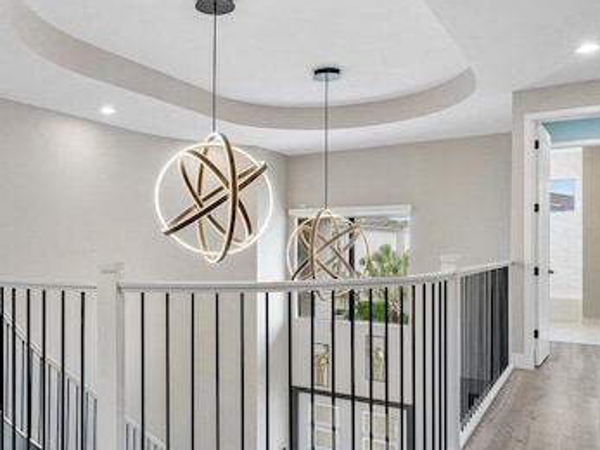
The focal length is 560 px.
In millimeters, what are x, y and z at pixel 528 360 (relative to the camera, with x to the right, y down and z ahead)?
(1904, 1163, 5010)

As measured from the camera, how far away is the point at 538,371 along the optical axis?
500 cm

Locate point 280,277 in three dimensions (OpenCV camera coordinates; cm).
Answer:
(-30, 76, 800)

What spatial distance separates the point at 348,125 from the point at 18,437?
450cm

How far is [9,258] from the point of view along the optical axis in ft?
15.0

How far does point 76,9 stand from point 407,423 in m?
5.23

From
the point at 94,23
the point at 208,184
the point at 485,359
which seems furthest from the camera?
the point at 208,184

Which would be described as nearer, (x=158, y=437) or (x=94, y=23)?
(x=94, y=23)

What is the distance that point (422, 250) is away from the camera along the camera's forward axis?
7205mm

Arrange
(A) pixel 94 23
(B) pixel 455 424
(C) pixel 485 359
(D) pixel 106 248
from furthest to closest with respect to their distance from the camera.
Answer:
(D) pixel 106 248, (C) pixel 485 359, (A) pixel 94 23, (B) pixel 455 424

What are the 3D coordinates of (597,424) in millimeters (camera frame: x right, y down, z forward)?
(1758, 1207, 3581)

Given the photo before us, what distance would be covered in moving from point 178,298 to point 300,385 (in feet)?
6.22

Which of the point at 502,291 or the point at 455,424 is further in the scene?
the point at 502,291

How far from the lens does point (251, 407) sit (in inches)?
282

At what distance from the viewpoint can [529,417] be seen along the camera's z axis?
12.1 feet

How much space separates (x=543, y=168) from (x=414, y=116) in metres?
1.34

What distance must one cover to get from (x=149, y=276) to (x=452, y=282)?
13.1ft

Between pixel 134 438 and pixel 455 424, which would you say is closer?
pixel 455 424

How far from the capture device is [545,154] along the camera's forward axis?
531 centimetres

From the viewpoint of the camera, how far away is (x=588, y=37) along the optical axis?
3877 mm

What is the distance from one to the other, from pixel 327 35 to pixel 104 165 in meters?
2.75

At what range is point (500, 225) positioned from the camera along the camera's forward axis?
22.3ft

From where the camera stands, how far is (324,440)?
7.14 metres
